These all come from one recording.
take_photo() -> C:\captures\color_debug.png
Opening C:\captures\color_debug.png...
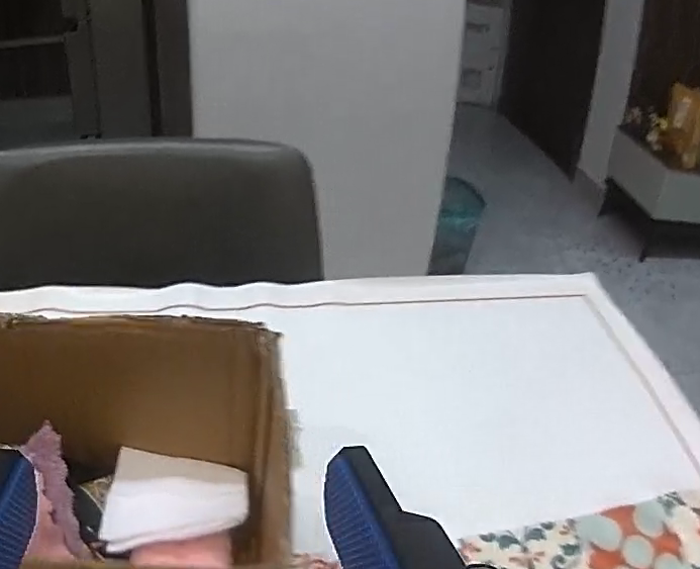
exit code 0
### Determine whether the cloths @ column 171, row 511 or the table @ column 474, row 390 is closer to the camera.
Looks like the cloths.

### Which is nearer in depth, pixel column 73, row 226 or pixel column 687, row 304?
Pixel column 73, row 226, by the look of it.

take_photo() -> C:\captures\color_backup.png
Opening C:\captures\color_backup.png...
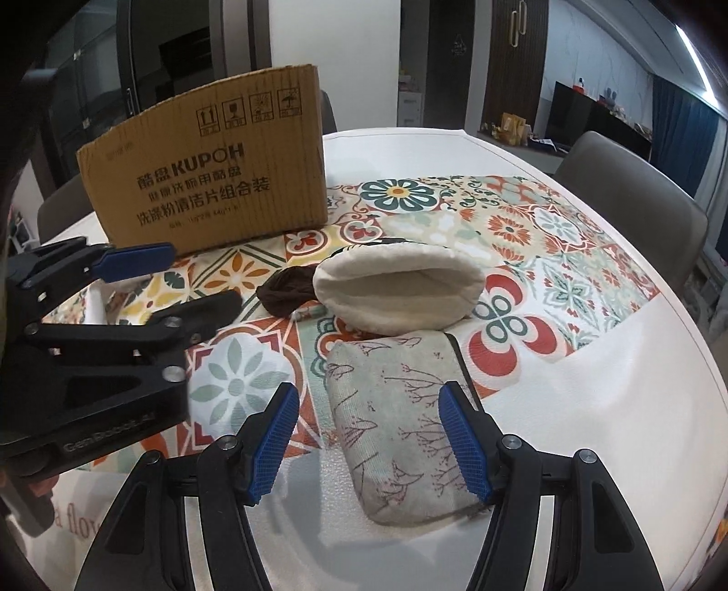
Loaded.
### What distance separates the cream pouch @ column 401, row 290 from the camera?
It's about 17.1 centimetres away.

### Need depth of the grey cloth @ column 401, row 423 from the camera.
Approximately 12.0 centimetres.

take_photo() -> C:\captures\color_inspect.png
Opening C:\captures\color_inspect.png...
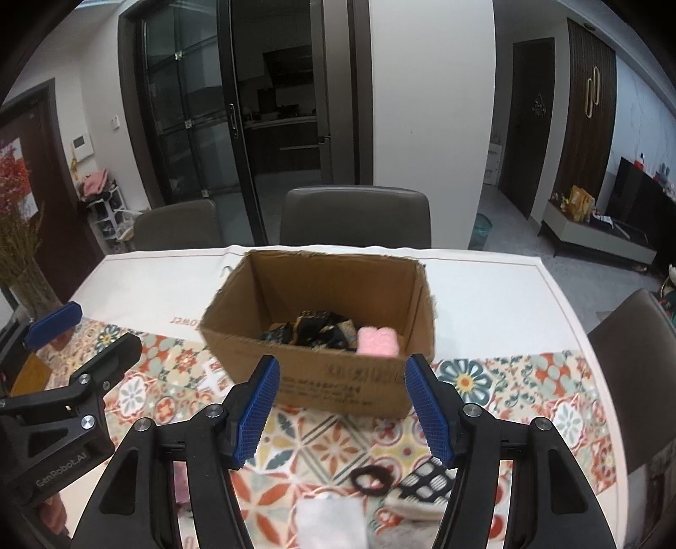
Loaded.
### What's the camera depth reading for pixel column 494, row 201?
254.2 centimetres or so.

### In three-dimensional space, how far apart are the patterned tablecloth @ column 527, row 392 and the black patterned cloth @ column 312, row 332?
Roughly 34.8 centimetres in a straight line.

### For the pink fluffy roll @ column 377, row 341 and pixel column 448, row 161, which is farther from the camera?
Pixel column 448, row 161 is deeper.

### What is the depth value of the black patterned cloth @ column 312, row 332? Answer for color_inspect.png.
Looks like 34.2 centimetres.

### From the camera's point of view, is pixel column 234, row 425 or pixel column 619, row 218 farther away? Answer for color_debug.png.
That would be pixel column 619, row 218.

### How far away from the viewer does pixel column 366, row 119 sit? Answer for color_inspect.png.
The depth is 104.1 centimetres.

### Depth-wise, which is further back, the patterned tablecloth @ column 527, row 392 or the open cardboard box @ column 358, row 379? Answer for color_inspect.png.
The patterned tablecloth is the more distant one.

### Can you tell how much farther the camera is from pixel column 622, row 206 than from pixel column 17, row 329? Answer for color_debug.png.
My estimate is 217.3 centimetres.

